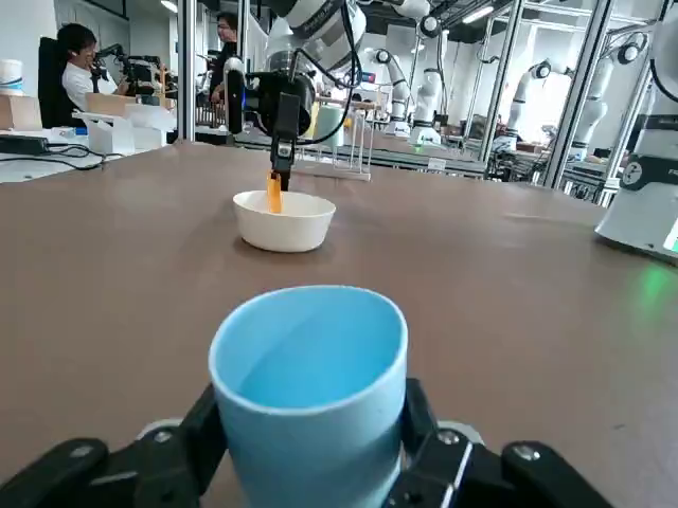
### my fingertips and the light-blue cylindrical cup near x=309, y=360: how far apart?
around 1.3 centimeters

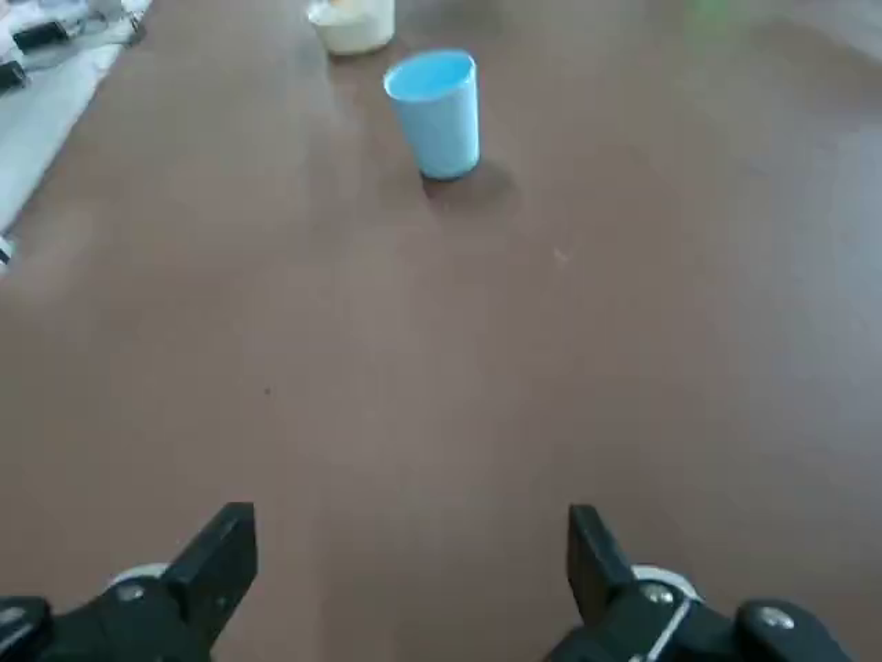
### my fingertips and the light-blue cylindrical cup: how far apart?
around 36.1 centimeters

